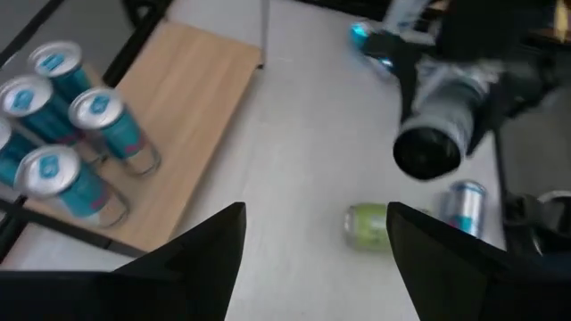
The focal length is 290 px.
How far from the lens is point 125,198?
1.246ft

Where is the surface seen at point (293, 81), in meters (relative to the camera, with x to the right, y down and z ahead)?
(0.010, -0.162, 0.570)

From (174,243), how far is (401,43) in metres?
0.26

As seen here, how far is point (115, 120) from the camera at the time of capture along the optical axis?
295 millimetres

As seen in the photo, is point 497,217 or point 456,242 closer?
point 456,242

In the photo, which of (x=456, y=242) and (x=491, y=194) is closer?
(x=456, y=242)

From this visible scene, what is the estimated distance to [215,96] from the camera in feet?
1.57

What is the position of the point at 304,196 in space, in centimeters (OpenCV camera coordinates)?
(2.7, 5.3, 46.9)

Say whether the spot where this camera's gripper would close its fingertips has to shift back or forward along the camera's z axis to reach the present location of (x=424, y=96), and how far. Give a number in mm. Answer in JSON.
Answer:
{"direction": "forward", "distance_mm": 151}

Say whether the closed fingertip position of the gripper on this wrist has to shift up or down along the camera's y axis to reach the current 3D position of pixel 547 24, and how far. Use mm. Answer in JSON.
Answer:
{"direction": "up", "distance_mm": 108}

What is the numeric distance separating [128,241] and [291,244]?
0.22 meters

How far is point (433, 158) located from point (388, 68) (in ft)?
1.26

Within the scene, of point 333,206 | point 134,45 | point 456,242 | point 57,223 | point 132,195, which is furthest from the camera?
point 134,45

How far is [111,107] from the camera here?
0.30 m

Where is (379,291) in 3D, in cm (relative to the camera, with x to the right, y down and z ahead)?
(13.3, 18.5, 41.7)

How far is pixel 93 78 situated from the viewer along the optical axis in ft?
1.13

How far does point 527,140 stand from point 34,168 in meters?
0.78

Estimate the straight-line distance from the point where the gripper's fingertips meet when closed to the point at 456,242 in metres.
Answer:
0.05

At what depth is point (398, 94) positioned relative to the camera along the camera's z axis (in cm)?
58.6

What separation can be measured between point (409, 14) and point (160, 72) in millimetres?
468

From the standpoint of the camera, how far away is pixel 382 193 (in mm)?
485

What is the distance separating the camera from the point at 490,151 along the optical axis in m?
0.55

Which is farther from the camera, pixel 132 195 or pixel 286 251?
pixel 286 251

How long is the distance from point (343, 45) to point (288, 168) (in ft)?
1.06

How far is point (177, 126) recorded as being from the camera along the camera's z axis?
0.45m

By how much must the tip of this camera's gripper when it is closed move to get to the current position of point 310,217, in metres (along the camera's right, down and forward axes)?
(0.026, 0.065, 0.345)

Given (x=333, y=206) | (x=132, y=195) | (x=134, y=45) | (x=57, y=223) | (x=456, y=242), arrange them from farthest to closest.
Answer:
(x=134, y=45), (x=333, y=206), (x=132, y=195), (x=57, y=223), (x=456, y=242)
